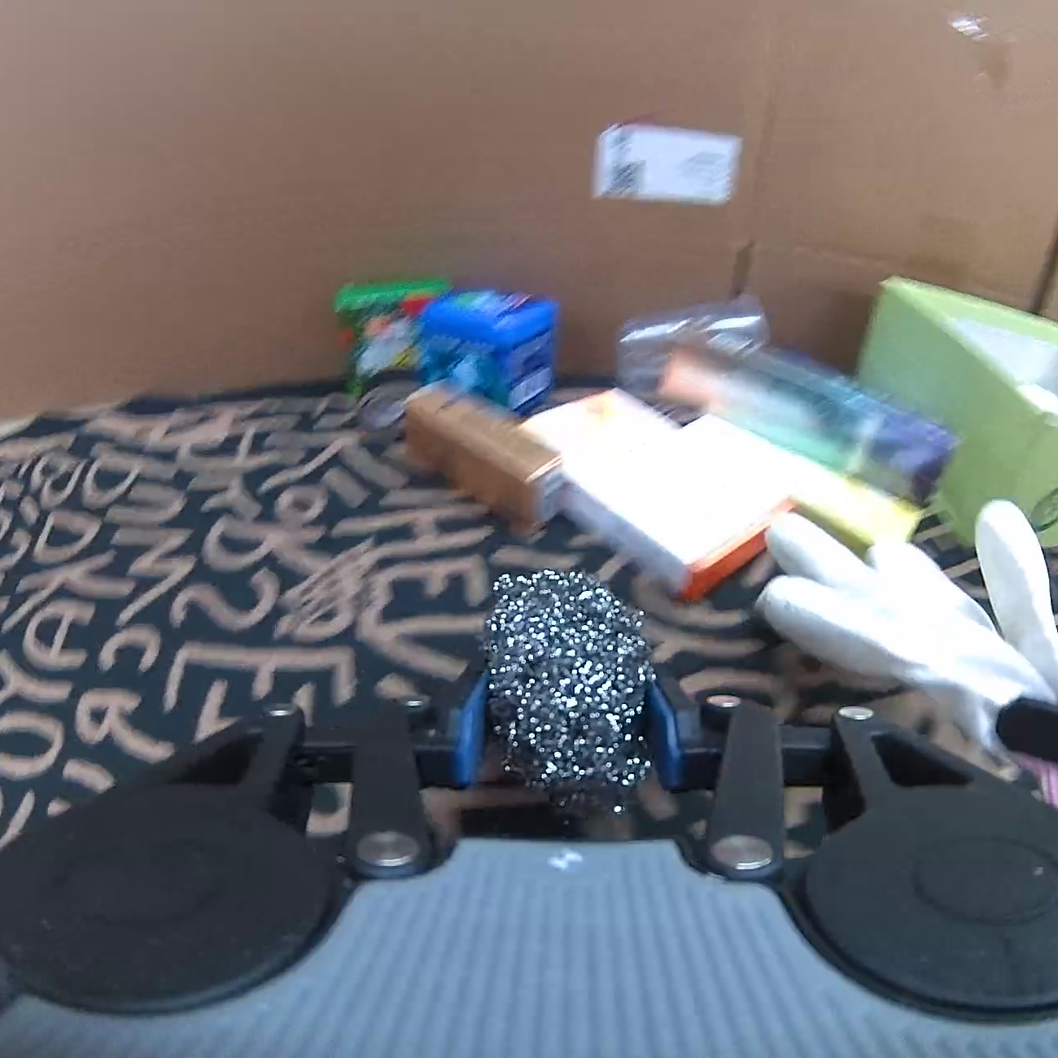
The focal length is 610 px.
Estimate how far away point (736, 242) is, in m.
0.33
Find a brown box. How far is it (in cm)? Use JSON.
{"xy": [481, 461], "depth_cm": 24.9}
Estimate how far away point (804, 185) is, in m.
0.31
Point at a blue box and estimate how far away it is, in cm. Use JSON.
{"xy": [501, 347], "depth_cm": 28.1}
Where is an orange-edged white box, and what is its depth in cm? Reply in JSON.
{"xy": [668, 489], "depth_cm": 25.0}
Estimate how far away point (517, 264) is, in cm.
32.0
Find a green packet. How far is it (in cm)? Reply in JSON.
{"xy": [383, 326], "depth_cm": 30.7}
